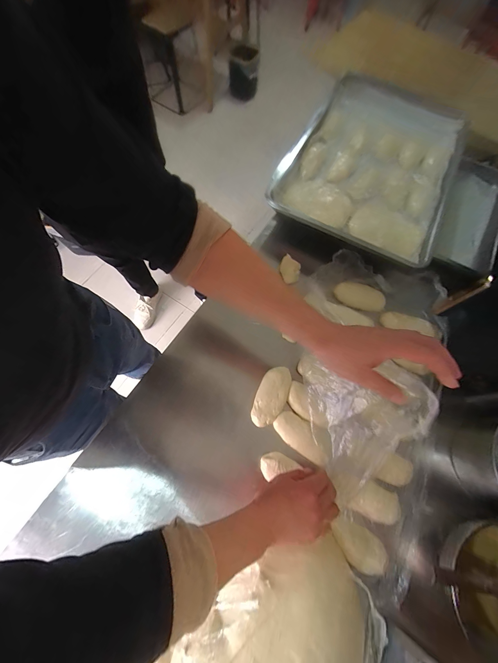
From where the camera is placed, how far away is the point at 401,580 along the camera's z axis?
0.437 metres

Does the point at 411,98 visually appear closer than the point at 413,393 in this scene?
No

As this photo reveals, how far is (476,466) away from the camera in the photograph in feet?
1.604

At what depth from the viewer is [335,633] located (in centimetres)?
36.3

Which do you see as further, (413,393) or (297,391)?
(297,391)

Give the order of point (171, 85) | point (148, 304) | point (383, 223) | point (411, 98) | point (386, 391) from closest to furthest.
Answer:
point (386, 391) < point (383, 223) < point (411, 98) < point (148, 304) < point (171, 85)

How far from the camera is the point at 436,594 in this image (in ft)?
1.469

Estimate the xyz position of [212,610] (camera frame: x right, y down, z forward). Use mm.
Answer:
(-55, 419, 379)

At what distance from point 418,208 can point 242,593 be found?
847 mm

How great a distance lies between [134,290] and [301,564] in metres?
1.323

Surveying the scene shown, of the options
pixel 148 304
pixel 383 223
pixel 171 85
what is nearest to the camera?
pixel 383 223

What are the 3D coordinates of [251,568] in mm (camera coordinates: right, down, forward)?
(4, 358, 382)

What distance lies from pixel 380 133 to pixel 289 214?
0.470 meters

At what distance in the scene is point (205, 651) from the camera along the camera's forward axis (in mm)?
346

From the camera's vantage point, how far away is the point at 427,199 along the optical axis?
2.001 ft

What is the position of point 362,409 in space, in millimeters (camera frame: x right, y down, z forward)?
(192, 132, 425)

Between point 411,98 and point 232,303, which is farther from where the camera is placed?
point 411,98

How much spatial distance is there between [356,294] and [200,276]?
1.362 ft

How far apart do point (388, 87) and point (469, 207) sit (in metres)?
0.475

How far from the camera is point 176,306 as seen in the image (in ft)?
5.006

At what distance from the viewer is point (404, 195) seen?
2.040 feet

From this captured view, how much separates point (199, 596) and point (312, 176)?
81.7 cm

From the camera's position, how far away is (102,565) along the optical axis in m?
0.244
